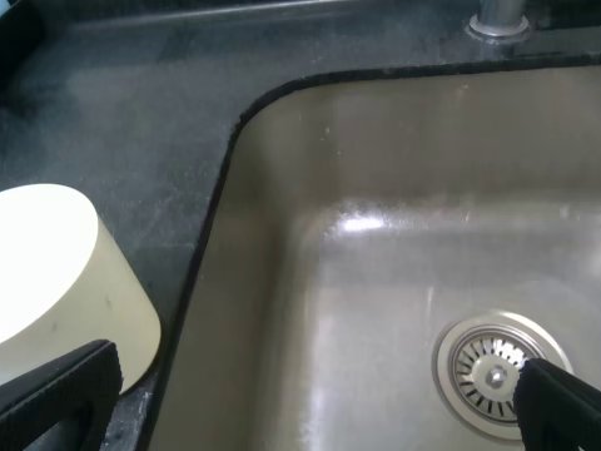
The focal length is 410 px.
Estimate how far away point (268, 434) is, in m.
0.344
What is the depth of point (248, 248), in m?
0.339
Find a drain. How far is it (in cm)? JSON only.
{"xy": [487, 345], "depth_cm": 38.5}
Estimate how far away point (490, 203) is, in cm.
45.6
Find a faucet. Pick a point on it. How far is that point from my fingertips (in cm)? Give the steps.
Where the fingertips would meet: at (318, 355), depth ~ 9.9 cm
Faucet: at (498, 25), depth ~ 36.1 cm
Forward = object depth - fingertip depth = 36.1 - 9.9 = 26.2 cm
Right of the fingertips ~ 16.0 cm
Down from the fingertips ~ -21.1 cm
Distance = sqrt(forward**2 + right**2 + down**2) = sqrt(26.2**2 + 16.0**2 + (-21.1)**2) = 37.3 cm
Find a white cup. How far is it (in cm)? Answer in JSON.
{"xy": [31, 290], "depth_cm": 13.9}
